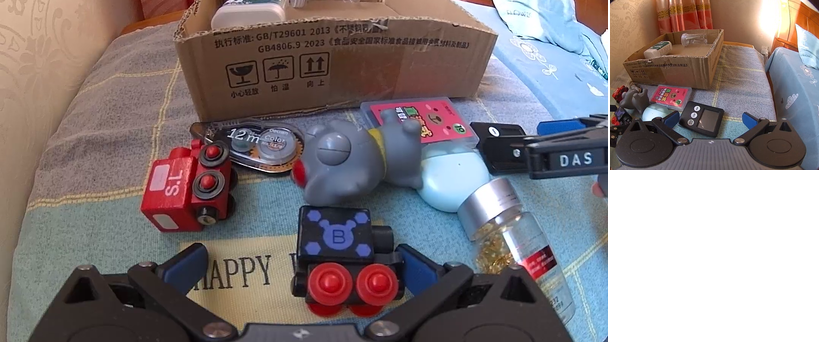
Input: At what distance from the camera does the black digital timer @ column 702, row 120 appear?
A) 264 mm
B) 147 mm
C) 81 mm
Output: B)
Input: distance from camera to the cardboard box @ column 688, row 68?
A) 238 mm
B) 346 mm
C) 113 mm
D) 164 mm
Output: D)
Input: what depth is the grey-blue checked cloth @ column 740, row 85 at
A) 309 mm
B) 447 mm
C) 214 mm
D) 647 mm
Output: C)
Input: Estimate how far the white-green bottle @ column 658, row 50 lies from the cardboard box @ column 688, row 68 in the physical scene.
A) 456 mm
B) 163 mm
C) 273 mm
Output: B)
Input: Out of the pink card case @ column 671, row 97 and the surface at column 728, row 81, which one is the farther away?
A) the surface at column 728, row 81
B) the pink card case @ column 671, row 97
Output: A)
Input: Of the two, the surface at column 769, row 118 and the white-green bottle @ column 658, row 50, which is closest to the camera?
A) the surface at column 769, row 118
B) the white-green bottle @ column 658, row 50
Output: A)
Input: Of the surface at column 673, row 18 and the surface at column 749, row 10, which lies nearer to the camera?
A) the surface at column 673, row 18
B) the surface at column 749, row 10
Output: A)
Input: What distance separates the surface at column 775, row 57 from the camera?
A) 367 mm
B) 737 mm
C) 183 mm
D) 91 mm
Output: B)
